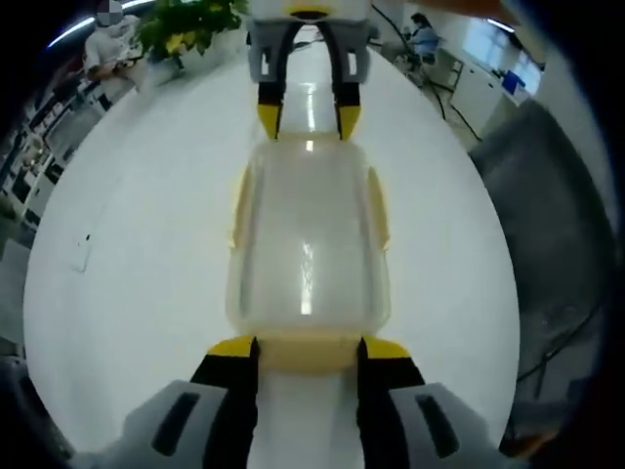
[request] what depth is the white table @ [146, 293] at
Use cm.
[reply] 15.1 cm
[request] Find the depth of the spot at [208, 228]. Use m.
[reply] 0.179 m
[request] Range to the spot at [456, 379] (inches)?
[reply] 4.7 in
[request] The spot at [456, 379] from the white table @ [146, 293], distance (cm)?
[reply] 30.5 cm
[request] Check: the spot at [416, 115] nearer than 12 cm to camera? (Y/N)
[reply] N
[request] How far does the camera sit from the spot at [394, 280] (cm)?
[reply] 16.0 cm
